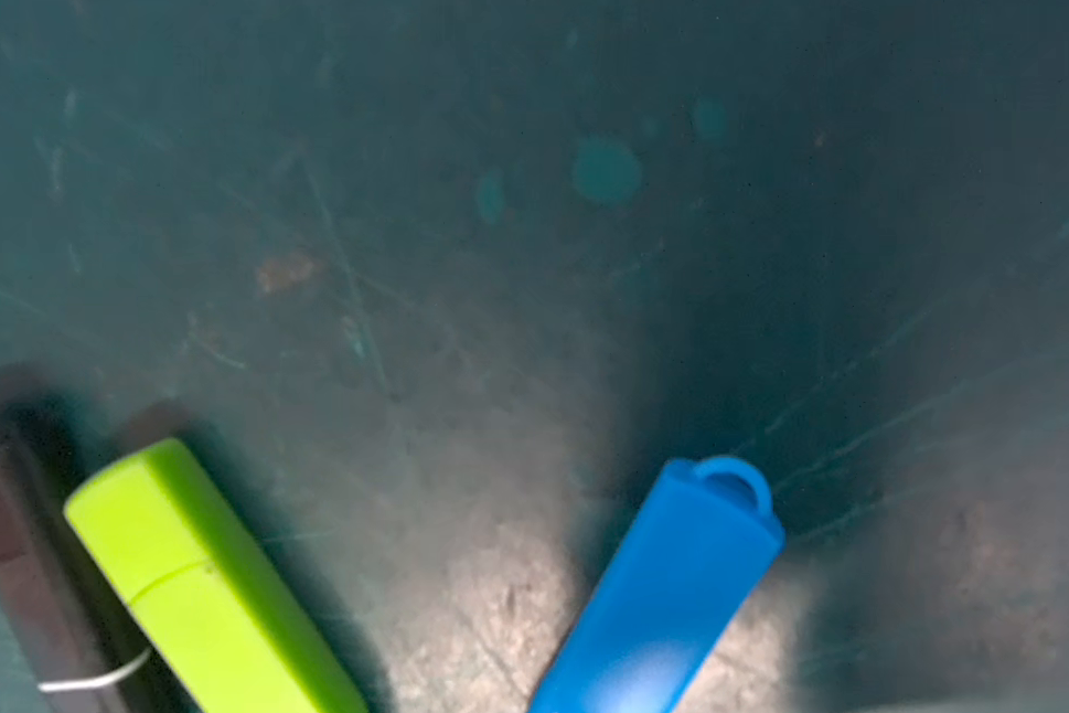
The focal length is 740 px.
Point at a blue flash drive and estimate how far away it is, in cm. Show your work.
Location: (647, 630)
Opposite edges: (595, 594), (705, 661)
Size in the image = sqrt((705 - 595)^2 + (661 - 594)^2) = 129 px
Physical size ≈ 1.7 cm
Depth = focal length * physical size / size in the image = 740 * 1.7 / 129 = 9.8 cm
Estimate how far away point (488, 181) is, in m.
0.094
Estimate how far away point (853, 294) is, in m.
0.091
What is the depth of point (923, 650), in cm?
10.3
